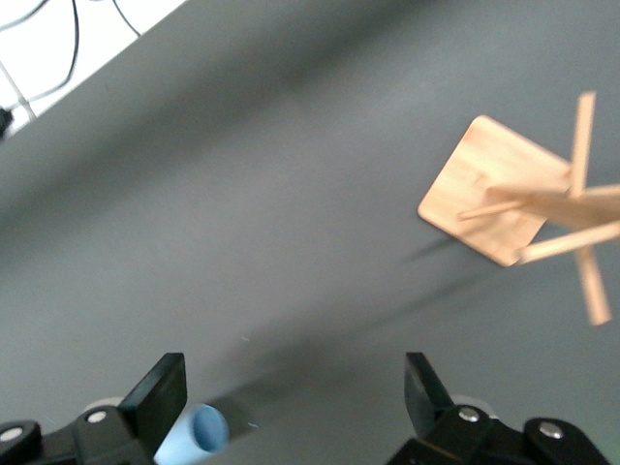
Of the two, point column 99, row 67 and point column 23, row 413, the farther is point column 23, row 413.
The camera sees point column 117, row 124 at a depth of 0.600 meters.
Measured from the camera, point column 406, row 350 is 0.589 meters away.
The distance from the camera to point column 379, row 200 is 0.558 meters.
